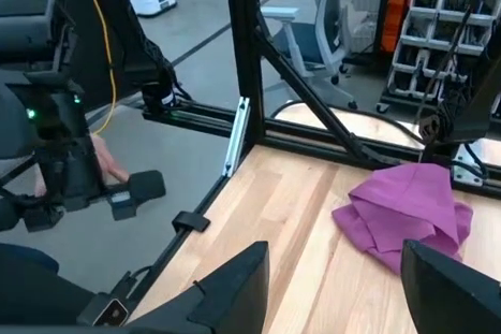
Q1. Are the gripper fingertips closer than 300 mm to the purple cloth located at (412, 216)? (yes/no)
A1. No.

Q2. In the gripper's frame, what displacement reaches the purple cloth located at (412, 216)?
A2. 150 mm to the right, 150 mm down, 364 mm forward.

